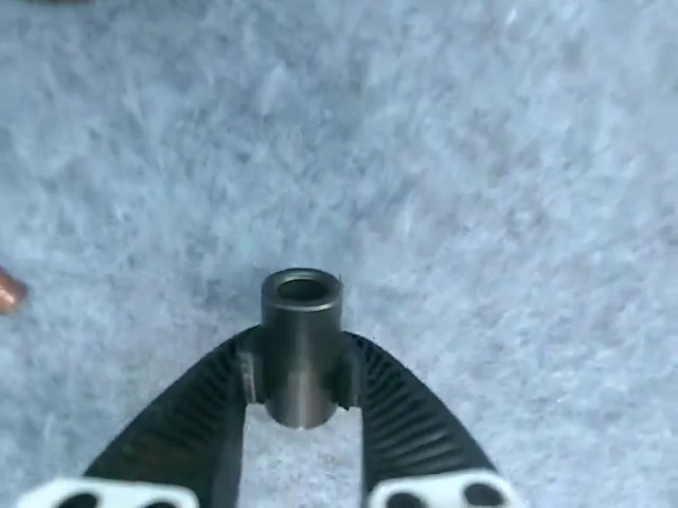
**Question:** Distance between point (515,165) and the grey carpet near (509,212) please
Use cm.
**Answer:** 1.2 centimeters

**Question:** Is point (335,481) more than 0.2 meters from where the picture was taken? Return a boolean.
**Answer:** false

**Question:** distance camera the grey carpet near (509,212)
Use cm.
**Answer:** 12.0 centimeters

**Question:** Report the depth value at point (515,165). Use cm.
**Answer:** 11.6 centimeters

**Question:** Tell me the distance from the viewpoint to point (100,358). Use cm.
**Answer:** 14.2 centimeters

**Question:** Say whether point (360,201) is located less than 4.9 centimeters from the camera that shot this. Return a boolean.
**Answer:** false

